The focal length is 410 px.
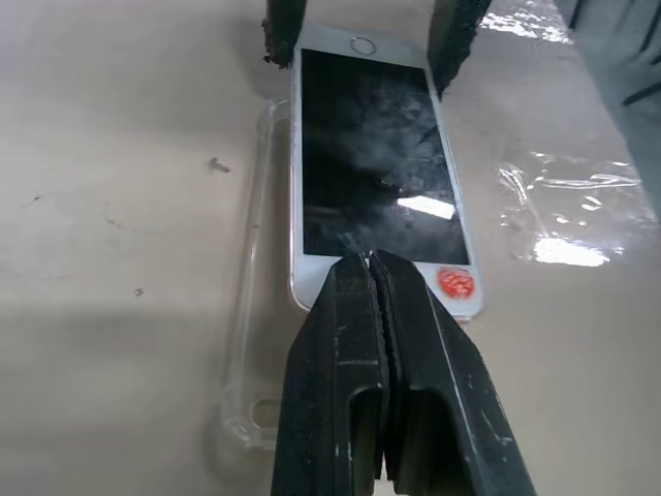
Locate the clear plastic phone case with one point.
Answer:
(259, 311)

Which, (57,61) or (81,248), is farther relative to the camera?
(57,61)

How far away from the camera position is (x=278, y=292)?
0.382 feet

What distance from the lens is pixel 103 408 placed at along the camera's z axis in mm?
92

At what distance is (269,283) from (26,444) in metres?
0.065

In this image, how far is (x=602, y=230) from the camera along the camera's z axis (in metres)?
0.152

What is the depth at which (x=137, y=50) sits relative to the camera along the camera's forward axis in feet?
0.535

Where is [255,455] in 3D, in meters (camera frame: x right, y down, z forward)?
(-0.017, 0.048, 0.094)

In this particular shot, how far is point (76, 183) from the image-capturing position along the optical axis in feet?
0.409

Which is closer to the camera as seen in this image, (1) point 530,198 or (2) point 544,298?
(2) point 544,298

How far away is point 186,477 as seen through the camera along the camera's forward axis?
0.088 meters

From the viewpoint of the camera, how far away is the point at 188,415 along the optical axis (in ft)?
0.311

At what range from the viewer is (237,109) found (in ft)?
0.507

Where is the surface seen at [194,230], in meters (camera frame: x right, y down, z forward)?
(-0.041, -0.005, 0.122)

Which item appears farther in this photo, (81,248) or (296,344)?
(81,248)

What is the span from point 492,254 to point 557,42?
17.0cm

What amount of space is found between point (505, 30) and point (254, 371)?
0.229 m

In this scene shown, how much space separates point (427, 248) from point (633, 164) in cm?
12.7
